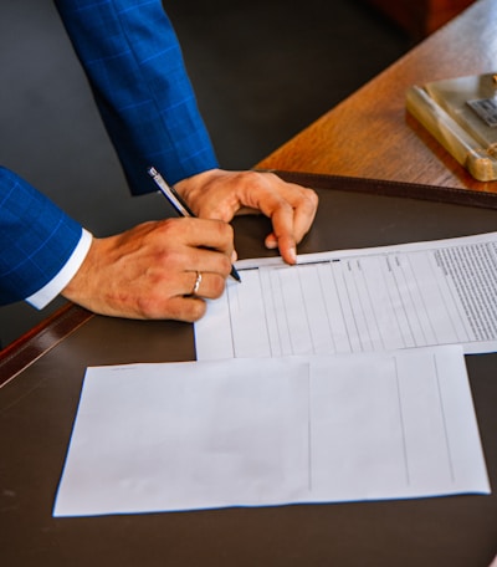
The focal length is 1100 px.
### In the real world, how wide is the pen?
1.0cm

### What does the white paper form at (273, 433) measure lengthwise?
28.6cm

